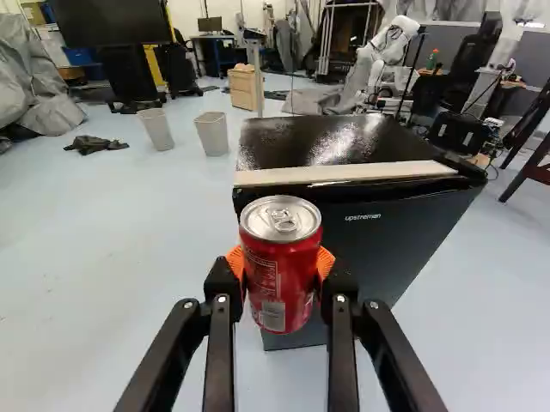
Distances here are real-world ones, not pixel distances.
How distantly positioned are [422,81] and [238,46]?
18.472 ft

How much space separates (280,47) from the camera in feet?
21.186

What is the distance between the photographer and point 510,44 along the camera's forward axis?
3.845 ft

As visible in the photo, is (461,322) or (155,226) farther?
(155,226)

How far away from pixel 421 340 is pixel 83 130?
4.463 metres

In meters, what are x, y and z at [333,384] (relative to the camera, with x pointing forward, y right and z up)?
(0.084, 0.021, -0.070)

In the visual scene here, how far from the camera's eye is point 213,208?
159.0 centimetres

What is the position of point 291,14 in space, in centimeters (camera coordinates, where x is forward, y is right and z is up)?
(614.5, 24.7, 613.8)

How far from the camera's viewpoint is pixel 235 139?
2604mm

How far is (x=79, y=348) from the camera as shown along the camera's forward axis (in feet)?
2.826

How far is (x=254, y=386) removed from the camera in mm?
779

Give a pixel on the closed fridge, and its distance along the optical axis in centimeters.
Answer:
(378,244), 45.6 centimeters

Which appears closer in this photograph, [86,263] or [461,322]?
[461,322]

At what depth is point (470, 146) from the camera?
4.408 ft

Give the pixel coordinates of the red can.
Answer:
[280, 296]

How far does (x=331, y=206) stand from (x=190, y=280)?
3.385 feet

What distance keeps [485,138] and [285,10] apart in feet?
26.538

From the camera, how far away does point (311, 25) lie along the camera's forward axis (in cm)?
622.9

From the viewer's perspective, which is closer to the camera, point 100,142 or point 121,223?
point 121,223
